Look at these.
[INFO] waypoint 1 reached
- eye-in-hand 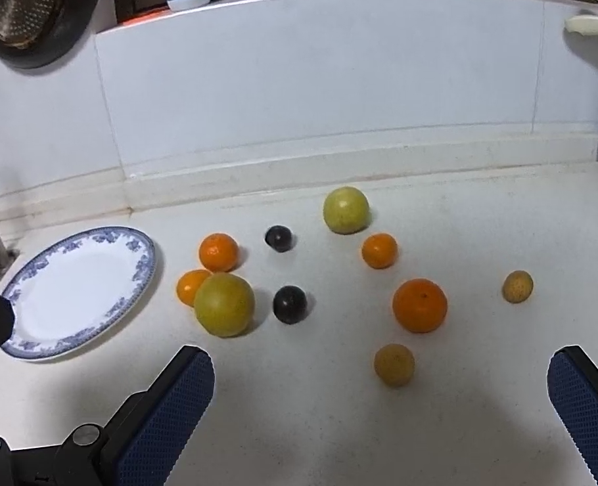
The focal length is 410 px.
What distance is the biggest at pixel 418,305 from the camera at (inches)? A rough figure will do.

11 inches.

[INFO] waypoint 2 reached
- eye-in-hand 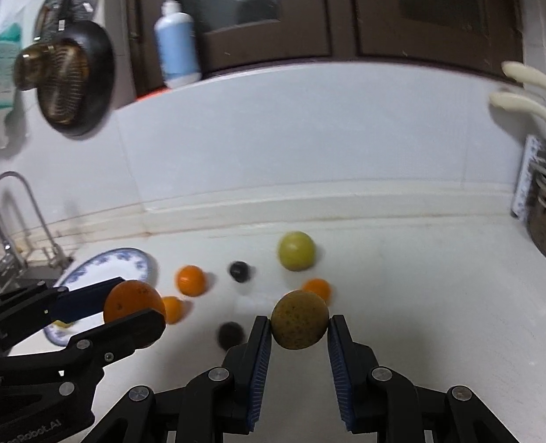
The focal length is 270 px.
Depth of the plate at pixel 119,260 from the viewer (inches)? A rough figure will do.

16 inches.

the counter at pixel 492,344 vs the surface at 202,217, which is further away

The surface at 202,217.

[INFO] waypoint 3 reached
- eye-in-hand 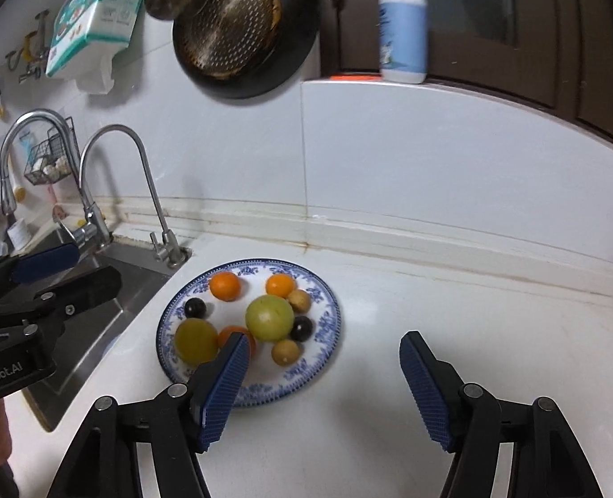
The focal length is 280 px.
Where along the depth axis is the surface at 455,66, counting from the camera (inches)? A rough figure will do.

11 inches.

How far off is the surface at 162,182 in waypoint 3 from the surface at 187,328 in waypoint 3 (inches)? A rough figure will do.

14 inches.

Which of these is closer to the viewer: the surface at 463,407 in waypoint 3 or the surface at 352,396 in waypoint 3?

The surface at 463,407 in waypoint 3.

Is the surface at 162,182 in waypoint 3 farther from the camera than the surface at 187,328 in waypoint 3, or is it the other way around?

The surface at 162,182 in waypoint 3.

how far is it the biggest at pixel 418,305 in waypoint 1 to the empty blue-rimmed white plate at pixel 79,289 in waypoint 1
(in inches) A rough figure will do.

14 inches.

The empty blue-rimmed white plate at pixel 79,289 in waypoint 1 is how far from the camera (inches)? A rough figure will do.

16 inches.

